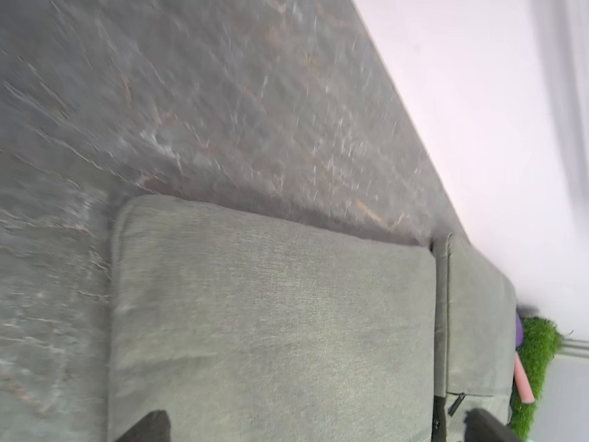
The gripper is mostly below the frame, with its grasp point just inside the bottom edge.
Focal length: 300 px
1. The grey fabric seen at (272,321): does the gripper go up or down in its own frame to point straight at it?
Go down.
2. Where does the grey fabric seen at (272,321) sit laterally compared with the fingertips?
Something like 29 mm left.
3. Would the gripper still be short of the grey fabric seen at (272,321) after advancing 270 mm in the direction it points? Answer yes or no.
No.
